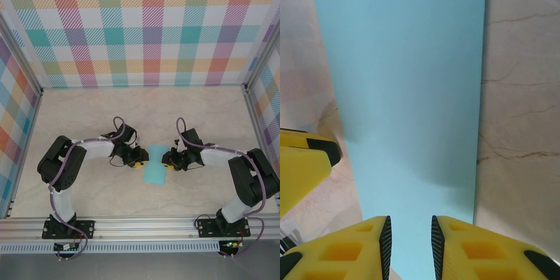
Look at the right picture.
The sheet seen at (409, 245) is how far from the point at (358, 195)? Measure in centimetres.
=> 5.3 centimetres.
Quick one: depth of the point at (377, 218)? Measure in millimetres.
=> 84 millimetres.
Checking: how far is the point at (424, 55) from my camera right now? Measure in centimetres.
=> 8.9 centimetres.
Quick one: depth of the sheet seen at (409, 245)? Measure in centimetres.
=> 15.0 centimetres.
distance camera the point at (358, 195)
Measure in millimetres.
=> 172 millimetres.
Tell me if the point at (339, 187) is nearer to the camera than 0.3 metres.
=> Yes.
